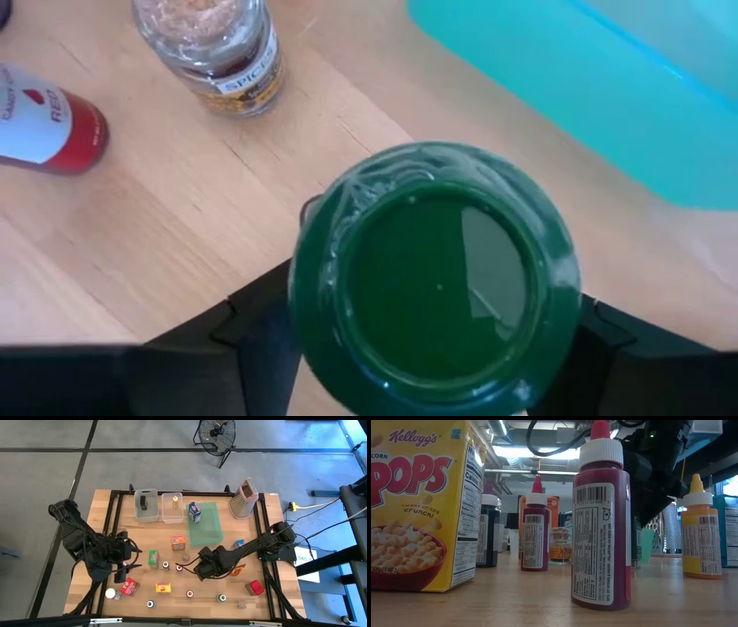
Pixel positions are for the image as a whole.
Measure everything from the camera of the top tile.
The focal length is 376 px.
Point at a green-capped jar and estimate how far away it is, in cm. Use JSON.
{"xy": [436, 277], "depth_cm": 6.3}
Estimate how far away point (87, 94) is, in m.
0.16
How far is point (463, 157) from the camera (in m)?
0.07
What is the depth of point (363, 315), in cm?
6.2
